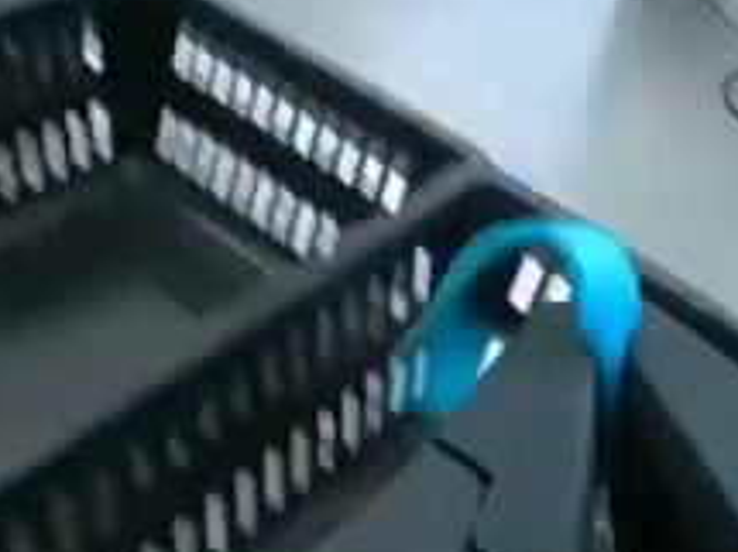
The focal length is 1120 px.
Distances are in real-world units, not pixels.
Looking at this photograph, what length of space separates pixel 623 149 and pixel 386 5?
666 millimetres

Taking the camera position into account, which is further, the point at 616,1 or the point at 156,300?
the point at 616,1

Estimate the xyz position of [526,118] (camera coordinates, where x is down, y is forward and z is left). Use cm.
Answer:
(-31.8, 219.1, -32.1)

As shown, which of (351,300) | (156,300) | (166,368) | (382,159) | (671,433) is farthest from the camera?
(156,300)

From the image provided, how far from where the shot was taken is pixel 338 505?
22.9cm

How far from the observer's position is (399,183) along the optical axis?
0.807ft

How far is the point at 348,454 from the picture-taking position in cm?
22.8

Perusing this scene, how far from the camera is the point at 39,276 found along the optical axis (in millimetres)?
267

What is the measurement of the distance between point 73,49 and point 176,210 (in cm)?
4.7

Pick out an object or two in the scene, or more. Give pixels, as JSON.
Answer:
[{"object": "blue rubber band", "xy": [523, 296]}]

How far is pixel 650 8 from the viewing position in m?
2.651

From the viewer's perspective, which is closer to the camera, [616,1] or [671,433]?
[671,433]

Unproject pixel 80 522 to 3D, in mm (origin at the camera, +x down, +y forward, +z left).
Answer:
(36, 174, 42)

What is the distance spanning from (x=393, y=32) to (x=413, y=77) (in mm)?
177

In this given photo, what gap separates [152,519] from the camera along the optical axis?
188 millimetres

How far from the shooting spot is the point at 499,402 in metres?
0.081

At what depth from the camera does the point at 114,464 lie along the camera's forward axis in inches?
6.88

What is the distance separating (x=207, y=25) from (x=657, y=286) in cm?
12.8
